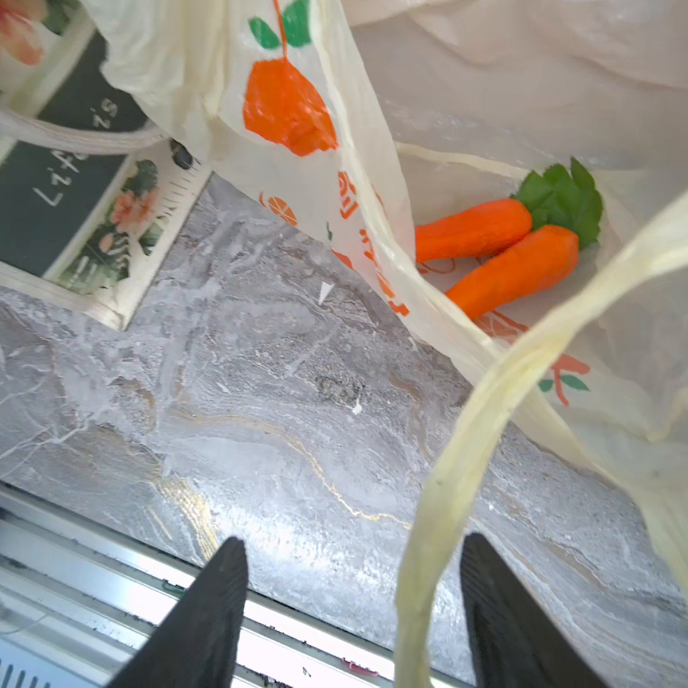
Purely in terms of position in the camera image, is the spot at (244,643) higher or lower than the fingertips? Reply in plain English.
The spot at (244,643) is lower in the camera image.
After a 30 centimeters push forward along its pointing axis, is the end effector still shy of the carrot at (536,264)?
no
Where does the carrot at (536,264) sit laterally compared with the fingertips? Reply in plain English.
The TCP must translate sideways to align with the carrot at (536,264), by 12 centimeters to the right.
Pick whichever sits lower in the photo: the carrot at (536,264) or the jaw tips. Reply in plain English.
In the photo, the jaw tips appear lower than the carrot at (536,264).
